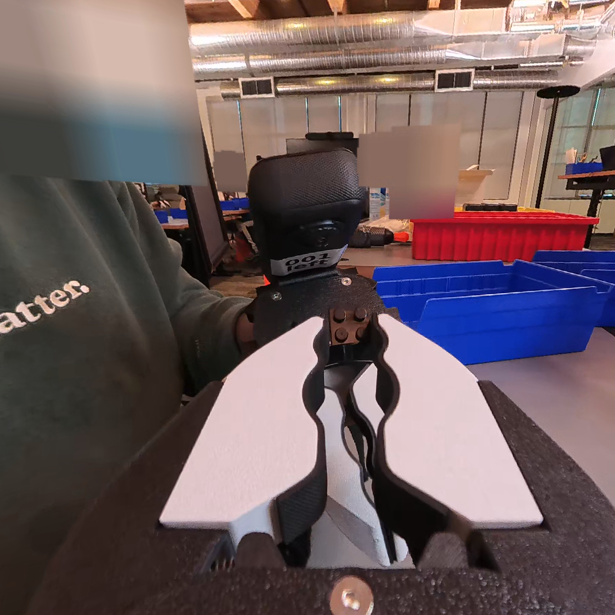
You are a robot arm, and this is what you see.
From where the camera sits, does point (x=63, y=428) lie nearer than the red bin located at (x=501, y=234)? Yes
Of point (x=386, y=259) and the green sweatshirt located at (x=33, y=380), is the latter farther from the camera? No
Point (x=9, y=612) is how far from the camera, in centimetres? 19
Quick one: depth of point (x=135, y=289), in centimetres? 34
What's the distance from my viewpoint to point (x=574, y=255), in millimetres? 722
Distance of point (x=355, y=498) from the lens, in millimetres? 152
